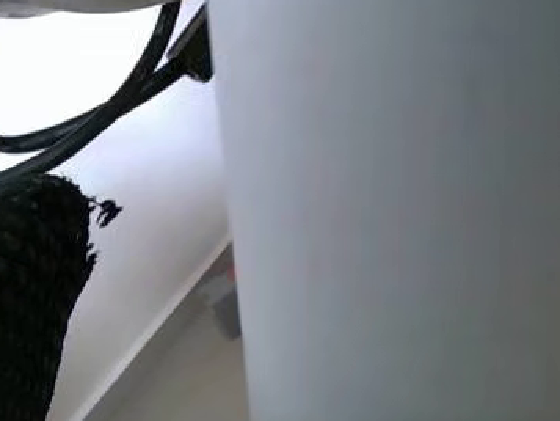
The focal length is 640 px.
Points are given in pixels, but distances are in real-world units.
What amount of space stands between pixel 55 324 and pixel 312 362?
0.04m

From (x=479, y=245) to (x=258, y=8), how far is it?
2.3 cm

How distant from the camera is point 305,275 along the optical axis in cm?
5.2

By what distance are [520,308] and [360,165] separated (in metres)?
0.02

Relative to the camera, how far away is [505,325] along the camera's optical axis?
0.171ft

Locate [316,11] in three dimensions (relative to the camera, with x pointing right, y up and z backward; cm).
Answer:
(0.2, 1.3, -4.3)

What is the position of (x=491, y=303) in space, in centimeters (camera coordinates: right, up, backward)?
(1.6, -0.7, -5.1)

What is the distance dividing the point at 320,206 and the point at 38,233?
0.04m

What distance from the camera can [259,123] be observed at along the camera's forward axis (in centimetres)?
4.9

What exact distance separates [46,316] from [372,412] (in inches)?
1.67

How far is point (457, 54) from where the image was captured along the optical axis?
0.04m

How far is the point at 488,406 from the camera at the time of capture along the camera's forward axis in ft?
0.19

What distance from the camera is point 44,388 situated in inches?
3.02

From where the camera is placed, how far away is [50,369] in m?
0.08

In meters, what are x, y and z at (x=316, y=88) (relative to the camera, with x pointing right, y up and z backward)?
(0.003, 0.009, -0.046)

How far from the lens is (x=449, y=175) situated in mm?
45

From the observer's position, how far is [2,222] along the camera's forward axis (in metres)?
0.08
